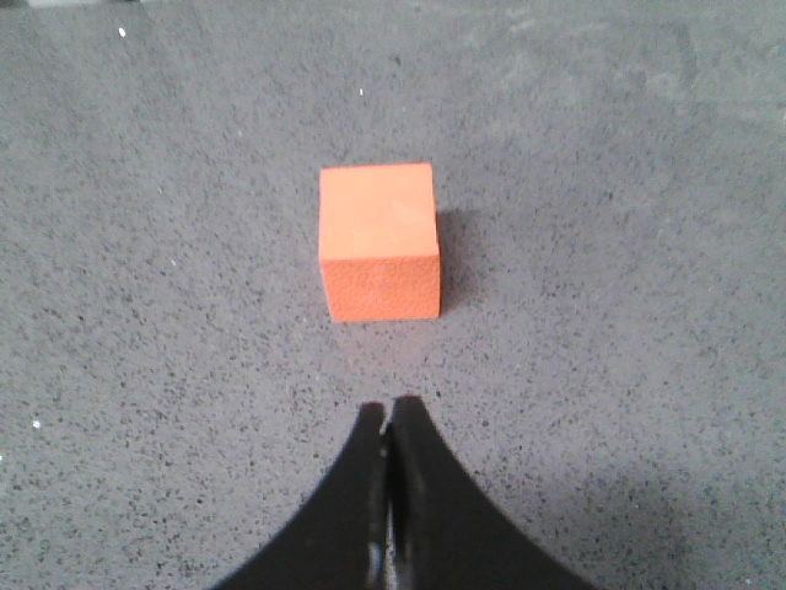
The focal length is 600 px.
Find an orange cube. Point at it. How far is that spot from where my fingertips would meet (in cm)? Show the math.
Where the fingertips would meet: pixel (404, 446), depth ≈ 11.7 cm
Orange cube: pixel (377, 209), depth ≈ 30.5 cm
Forward = object depth − fingertip depth = 30.5 − 11.7 = 18.8 cm
Right of the fingertips ≈ -0.9 cm
Down from the fingertips ≈ -6.8 cm
Straight-line distance = √(forward² + right² + down²) = √(18.8² + (-0.9)² + (-6.8)²) = 20.0 cm
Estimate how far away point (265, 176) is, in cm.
40.8
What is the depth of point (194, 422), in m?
0.304
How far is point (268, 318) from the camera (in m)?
0.339
